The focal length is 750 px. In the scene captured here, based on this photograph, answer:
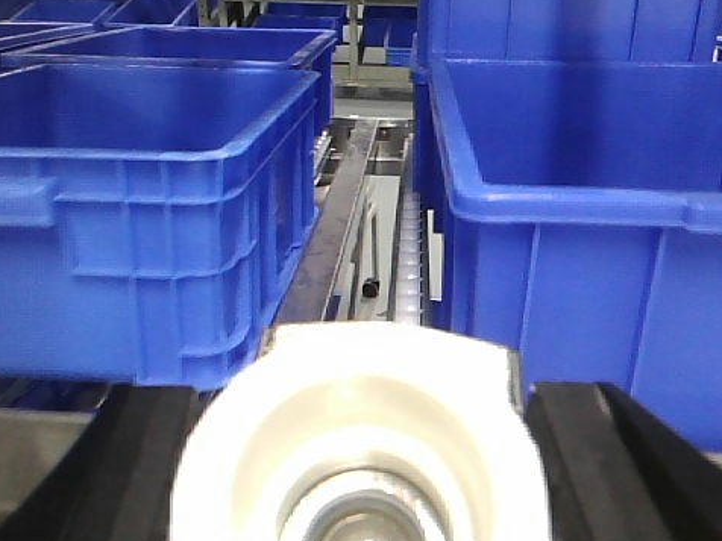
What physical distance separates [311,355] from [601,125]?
79.5cm

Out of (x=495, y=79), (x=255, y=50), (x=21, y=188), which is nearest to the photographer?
(x=21, y=188)

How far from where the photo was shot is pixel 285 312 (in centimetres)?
61.6

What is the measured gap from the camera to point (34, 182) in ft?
1.44

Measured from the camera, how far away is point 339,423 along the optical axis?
4.29 inches

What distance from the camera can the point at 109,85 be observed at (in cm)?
83.2

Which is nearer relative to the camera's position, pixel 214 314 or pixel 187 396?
pixel 187 396

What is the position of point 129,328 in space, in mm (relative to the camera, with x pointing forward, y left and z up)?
(495, 152, -38)

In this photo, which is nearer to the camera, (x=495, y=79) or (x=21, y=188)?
(x=21, y=188)

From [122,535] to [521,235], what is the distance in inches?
13.79

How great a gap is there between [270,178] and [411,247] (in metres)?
0.25

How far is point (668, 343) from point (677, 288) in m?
0.04

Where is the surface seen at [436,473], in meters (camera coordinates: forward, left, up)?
(0.106, -0.010, -0.028)

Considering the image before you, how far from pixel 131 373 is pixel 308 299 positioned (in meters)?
0.18

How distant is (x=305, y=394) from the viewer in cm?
10.7

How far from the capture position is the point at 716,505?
0.08 meters

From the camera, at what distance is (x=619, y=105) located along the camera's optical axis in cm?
82.4

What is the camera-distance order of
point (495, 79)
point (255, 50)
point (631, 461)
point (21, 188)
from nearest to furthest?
1. point (631, 461)
2. point (21, 188)
3. point (495, 79)
4. point (255, 50)

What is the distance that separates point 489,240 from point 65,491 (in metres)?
0.34

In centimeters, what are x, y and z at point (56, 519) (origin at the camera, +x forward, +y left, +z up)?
(8.7, 3.5, -2.8)

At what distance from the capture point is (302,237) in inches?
29.41

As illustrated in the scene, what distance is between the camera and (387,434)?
110 mm
